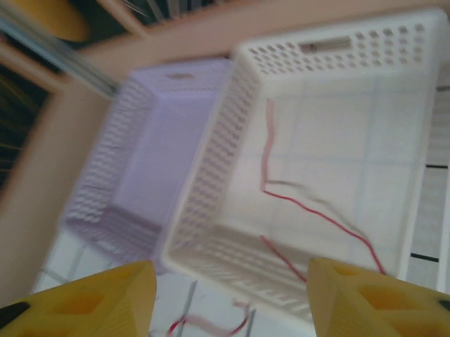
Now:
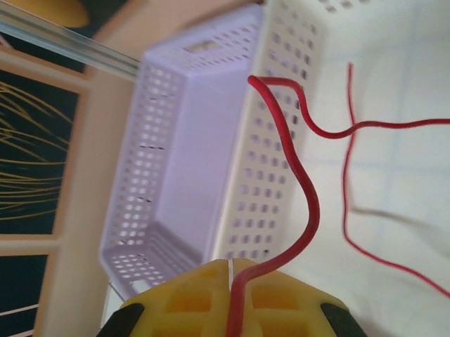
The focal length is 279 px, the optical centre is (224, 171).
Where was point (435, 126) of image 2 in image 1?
[310, 137]
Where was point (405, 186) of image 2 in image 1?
[295, 167]
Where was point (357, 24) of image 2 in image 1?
[278, 83]
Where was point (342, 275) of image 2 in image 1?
[259, 219]
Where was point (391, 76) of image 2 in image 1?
[293, 112]
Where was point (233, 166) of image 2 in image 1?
[203, 144]
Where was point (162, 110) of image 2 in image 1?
[134, 119]
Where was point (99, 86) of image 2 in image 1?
[70, 91]
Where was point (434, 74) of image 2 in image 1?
[311, 113]
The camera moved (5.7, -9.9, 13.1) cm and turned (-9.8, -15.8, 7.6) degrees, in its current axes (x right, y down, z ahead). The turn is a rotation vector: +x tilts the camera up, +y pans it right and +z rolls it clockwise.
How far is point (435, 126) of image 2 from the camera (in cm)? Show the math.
In image 1: (310, 137)
Lens distortion: small
Corrected for the turn = (310, 137) rotated by (9.8, 15.8, -7.6) degrees = (401, 59)
Parallax in y = 59 - 126 = -67 px
Pixels from centre = 59 - 171 = -112 px
Depth = (focal length * move down - pixels from centre * move ahead) / parallax = (279 * (-9.9) - (-112) * 13.1) / (-67) = (-2762.1 - (-1467.2)) / (-67) = -1294.9 / (-67) = 19.3 cm
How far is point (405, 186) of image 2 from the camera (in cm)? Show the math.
In image 1: (295, 167)
Lens distortion: small
Corrected for the turn = (295, 167) rotated by (9.8, 15.8, -7.6) degrees = (383, 99)
Parallax in y = 99 - 186 = -87 px
Pixels from centre = 99 - 171 = -72 px
Depth = (focal length * move down - pixels from centre * move ahead) / parallax = (279 * (-9.9) - (-72) * 13.1) / (-87) = (-2762.1 - (-943.2)) / (-87) = -1818.9 / (-87) = 20.9 cm
